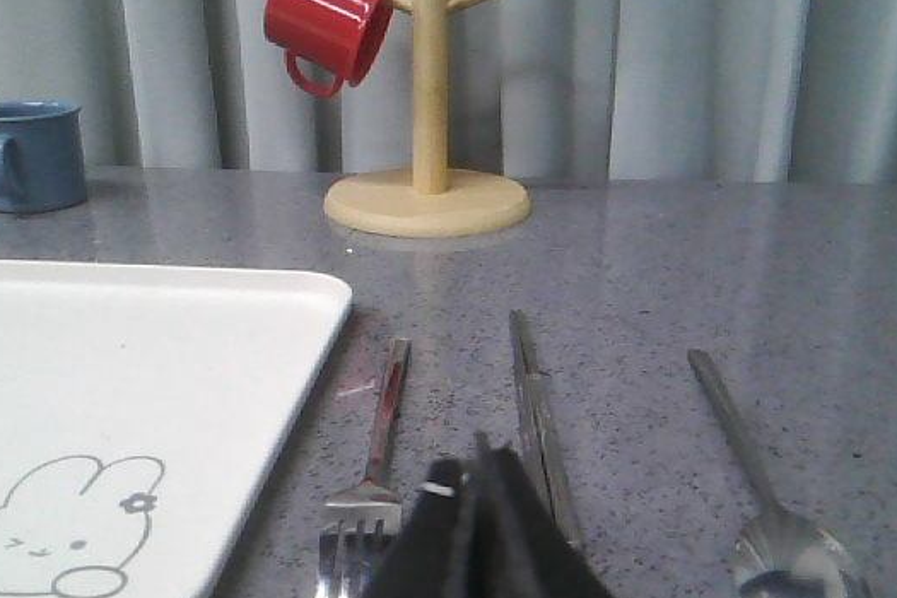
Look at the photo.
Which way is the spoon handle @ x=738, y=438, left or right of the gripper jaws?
Right.
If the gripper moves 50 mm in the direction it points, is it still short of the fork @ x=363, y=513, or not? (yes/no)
Yes.
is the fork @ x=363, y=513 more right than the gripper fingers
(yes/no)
No.
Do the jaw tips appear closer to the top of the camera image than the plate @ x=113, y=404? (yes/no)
No.
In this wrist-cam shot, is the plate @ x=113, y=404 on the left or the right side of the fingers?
Left.
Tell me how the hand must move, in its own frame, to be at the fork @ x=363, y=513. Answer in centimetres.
Left by 3.6 cm, down by 9.0 cm, forward by 12.9 cm.
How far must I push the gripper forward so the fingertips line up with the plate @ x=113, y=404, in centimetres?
20.4 cm.
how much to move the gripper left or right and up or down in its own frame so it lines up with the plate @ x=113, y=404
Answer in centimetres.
Left by 14.5 cm, down by 9.2 cm.
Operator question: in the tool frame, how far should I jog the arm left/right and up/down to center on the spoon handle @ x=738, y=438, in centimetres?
Right by 10.0 cm, down by 9.3 cm.
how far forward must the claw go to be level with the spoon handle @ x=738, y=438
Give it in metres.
0.181 m.
